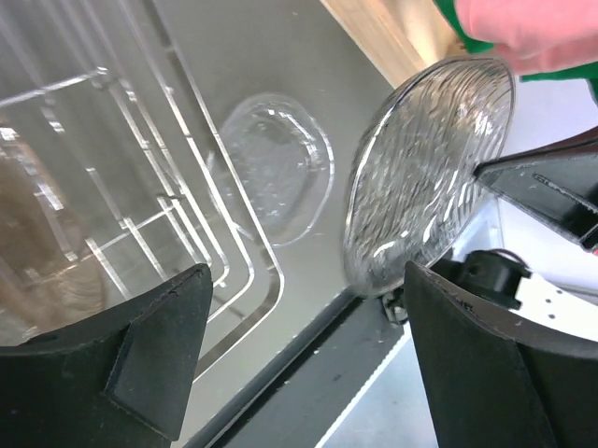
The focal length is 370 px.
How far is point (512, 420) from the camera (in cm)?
7.0
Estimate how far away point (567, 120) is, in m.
0.617
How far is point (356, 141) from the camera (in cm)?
46.9
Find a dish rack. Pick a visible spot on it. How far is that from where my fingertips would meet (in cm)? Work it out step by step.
Where the fingertips would meet: pixel (306, 271), depth ≈ 14.9 cm
Dish rack: pixel (100, 95), depth ≈ 27.6 cm
Forward = object depth - fingertip depth = 27.6 - 14.9 = 12.7 cm
Right of the fingertips ≈ -15.6 cm
Down from the fingertips ≈ -11.8 cm
Total distance = sqrt(forward^2 + right^2 + down^2) = sqrt(12.7^2 + (-15.6)^2 + (-11.8)^2) = 23.3 cm
